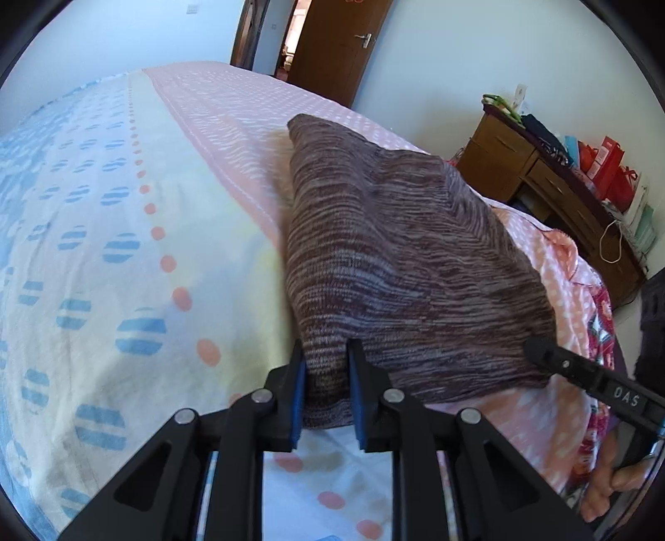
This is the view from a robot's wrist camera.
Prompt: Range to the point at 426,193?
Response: Depth: 22.9cm.

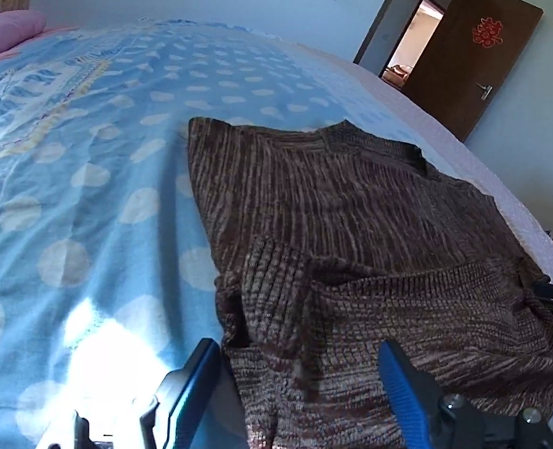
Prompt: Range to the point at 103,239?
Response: Depth: 13.0cm.

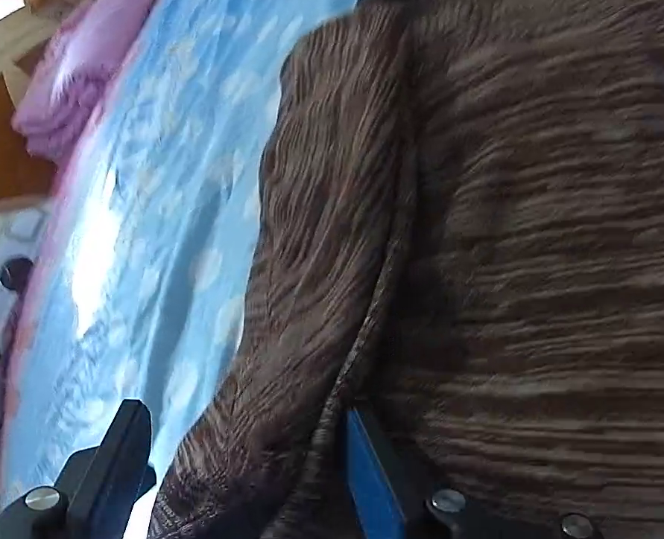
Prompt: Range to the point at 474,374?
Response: Depth: 11.7cm.

